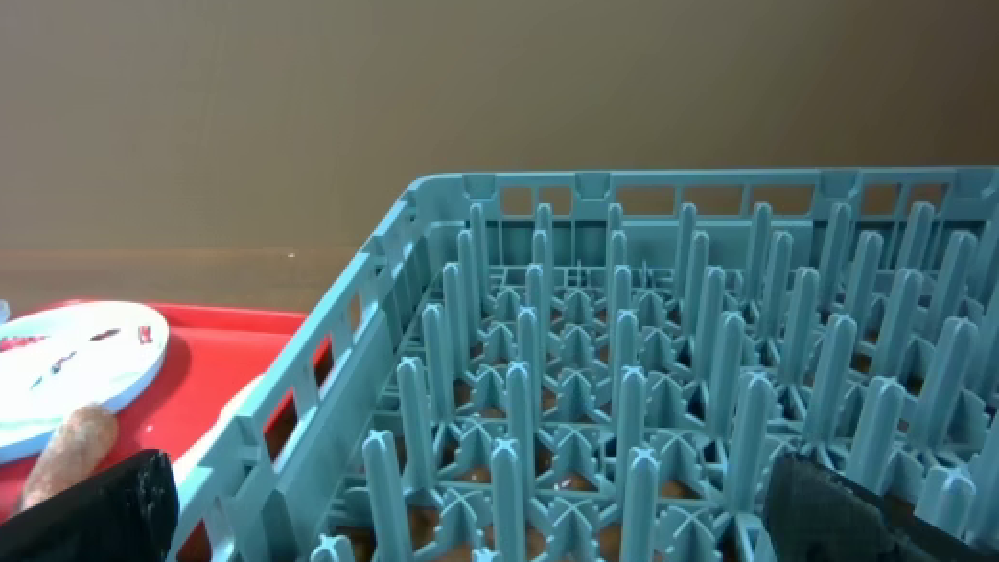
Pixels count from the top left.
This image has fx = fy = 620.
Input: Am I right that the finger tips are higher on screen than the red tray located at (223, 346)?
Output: no
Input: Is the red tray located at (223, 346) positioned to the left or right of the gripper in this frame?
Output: left
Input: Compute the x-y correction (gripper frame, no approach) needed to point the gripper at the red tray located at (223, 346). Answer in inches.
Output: left 7.8 in, down 7.8 in
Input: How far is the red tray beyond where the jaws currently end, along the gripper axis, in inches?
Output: 13.5 in
